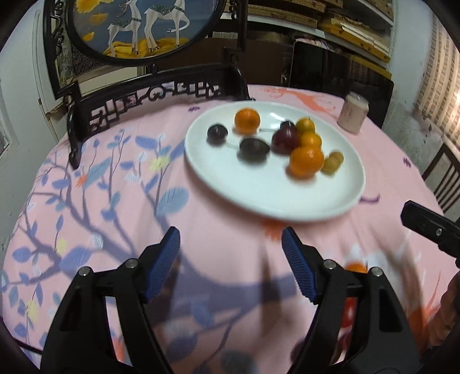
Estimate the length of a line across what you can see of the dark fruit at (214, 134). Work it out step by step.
Real size ~ 2.8 cm
Endpoints: (207, 134), (227, 134)
Size in the image = 227 - 207 = 20 px
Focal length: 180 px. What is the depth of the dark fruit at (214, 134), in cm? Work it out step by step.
Depth = focal length * real size / size in the image = 180 * 2.8 / 20 = 25.2 cm
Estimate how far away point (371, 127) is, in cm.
38.7
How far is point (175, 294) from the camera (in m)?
0.120
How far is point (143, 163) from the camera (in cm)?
22.3
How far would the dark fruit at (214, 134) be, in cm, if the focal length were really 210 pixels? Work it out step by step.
Depth = focal length * real size / size in the image = 210 * 2.8 / 20 = 29.4 cm
